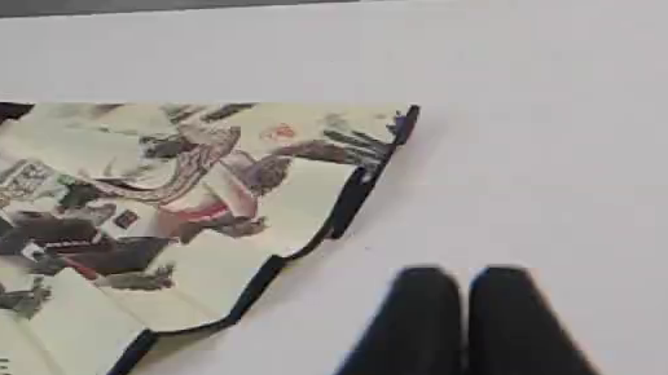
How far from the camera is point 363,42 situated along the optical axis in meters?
0.627

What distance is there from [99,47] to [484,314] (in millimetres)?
560

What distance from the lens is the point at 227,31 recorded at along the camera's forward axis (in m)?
0.647

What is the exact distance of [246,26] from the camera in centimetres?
65.2

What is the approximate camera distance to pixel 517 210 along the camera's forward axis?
48.0 cm

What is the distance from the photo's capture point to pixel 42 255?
464mm

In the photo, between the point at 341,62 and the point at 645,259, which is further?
the point at 341,62

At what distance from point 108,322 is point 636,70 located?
295 mm

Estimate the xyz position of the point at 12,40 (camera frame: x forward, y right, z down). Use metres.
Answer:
(0.652, -0.175, -0.081)

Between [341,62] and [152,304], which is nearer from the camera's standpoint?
[152,304]

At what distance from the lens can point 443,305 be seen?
0.107 metres

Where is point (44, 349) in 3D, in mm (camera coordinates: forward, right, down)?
(420, -99, 55)

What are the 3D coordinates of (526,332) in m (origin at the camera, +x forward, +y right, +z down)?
(0.100, 0.017, 0.013)

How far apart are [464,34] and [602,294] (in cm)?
23.4

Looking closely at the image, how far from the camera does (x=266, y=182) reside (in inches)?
19.49

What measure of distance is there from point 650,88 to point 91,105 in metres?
0.273

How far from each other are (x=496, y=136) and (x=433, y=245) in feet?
0.289

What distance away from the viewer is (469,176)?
505 mm

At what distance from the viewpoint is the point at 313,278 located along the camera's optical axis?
0.454 m

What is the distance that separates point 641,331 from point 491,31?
0.258 meters
